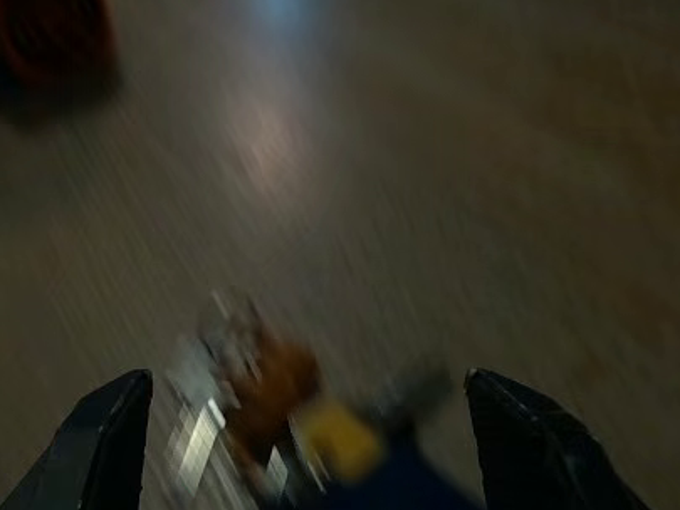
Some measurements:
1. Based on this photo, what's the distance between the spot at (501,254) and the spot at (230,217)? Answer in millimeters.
Approx. 97 millimeters
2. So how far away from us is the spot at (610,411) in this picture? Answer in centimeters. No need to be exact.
Approx. 17 centimeters
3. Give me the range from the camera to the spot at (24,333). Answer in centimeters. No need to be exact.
Approx. 20 centimeters
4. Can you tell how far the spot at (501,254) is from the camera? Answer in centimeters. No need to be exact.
Approx. 23 centimeters
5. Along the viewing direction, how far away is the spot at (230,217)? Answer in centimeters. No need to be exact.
Approx. 25 centimeters
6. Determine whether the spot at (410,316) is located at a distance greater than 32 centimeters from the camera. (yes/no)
No
